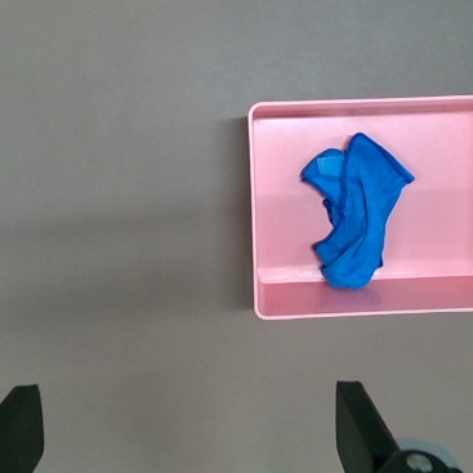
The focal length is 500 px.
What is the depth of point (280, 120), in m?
0.623
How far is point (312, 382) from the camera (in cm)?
68.0
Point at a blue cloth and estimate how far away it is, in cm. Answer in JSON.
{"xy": [361, 182], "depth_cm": 60.0}
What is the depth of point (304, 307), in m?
0.586
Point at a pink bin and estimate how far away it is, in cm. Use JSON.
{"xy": [464, 224], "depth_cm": 64.3}
